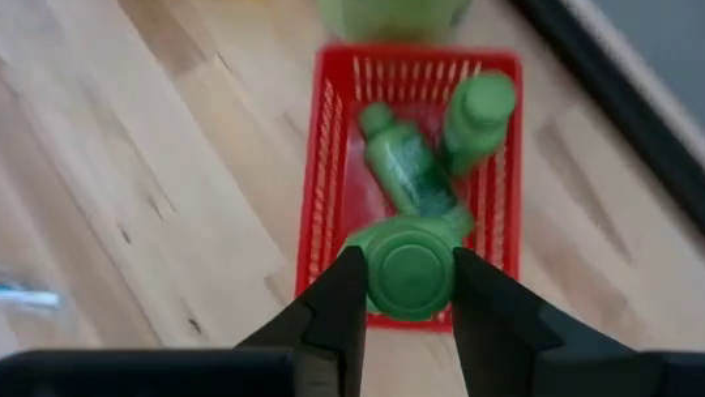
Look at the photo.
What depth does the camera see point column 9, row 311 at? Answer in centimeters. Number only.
28.7
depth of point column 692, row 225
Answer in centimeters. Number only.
26.0
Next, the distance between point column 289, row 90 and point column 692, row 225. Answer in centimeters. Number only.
27.9
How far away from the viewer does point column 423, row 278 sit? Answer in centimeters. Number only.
9.5
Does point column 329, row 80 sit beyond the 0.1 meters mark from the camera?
yes
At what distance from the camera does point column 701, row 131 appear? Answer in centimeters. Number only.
26.7
